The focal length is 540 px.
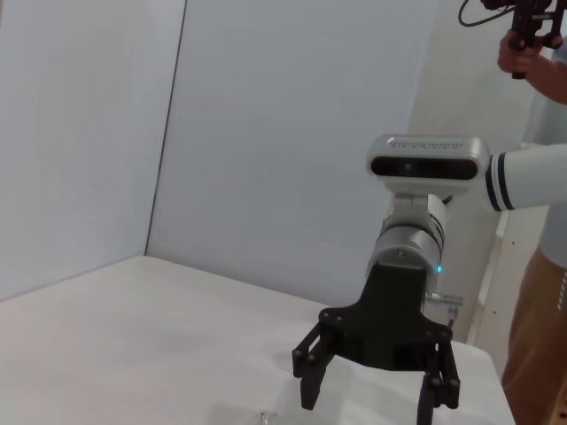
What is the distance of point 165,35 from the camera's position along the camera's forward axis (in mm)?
797

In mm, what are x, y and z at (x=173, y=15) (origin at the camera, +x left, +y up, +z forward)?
(155, 297, 807)

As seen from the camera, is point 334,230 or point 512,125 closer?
point 334,230

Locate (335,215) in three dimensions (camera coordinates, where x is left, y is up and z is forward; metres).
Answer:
(-0.093, -0.001, 0.866)

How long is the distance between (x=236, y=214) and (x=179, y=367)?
0.350 m

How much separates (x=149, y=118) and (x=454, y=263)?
49.74 inches

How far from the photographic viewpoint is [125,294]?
744 millimetres

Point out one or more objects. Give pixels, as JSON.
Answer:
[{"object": "person", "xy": [540, 266]}]

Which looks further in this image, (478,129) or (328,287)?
(478,129)

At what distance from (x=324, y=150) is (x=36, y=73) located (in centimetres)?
43.5

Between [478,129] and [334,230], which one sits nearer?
[334,230]

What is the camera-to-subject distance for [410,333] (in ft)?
1.248

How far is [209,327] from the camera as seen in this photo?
68.9 cm

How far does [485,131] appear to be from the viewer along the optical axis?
1720 mm

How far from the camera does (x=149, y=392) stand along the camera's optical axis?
504mm

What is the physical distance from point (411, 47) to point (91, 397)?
653mm

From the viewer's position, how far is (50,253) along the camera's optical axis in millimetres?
652

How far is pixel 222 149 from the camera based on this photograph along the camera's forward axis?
2.818 feet
